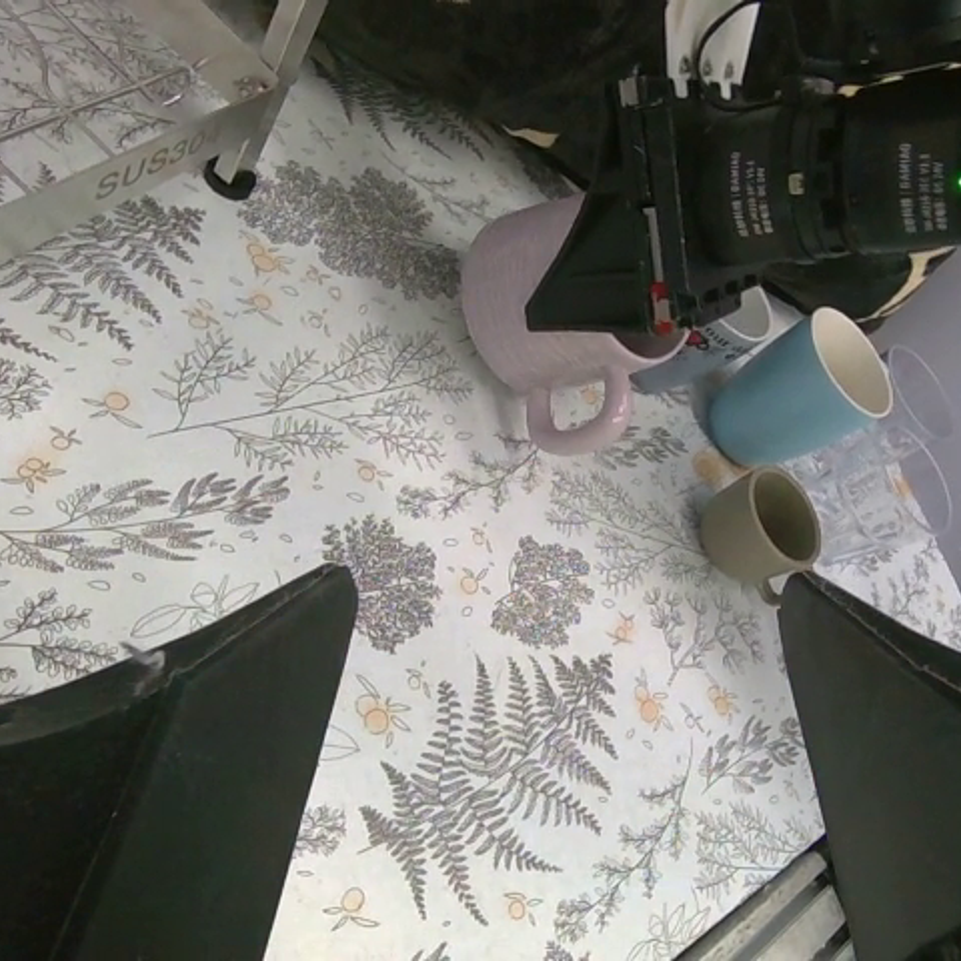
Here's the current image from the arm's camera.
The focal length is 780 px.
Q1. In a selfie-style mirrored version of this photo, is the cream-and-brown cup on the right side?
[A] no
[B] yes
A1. A

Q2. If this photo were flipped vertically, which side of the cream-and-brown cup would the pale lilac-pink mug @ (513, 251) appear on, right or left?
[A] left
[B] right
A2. A

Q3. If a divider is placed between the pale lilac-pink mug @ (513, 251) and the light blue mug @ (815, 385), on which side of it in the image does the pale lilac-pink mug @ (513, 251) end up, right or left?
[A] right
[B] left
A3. B

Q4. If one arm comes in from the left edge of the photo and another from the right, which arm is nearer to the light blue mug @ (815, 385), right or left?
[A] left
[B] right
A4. B

